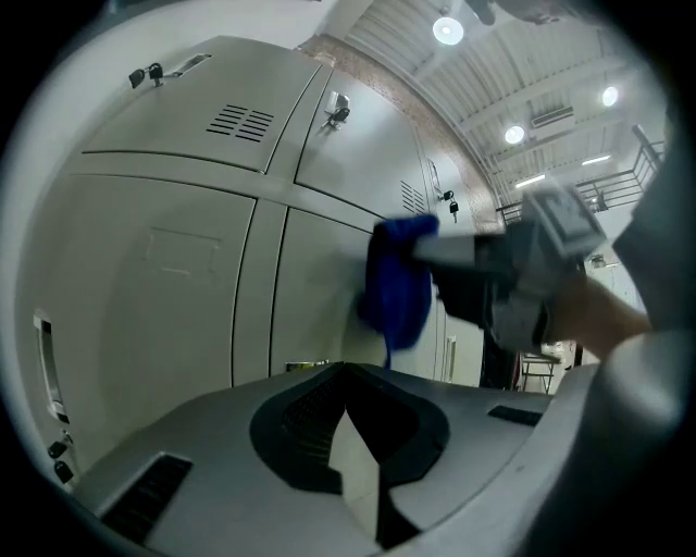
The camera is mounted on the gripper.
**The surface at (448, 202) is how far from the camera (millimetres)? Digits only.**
366

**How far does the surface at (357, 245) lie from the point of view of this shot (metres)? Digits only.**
0.188

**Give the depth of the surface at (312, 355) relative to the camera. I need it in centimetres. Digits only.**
14.6

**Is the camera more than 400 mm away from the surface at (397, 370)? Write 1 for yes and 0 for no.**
0

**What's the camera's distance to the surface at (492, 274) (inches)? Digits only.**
4.4

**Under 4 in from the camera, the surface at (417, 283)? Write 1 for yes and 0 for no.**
0

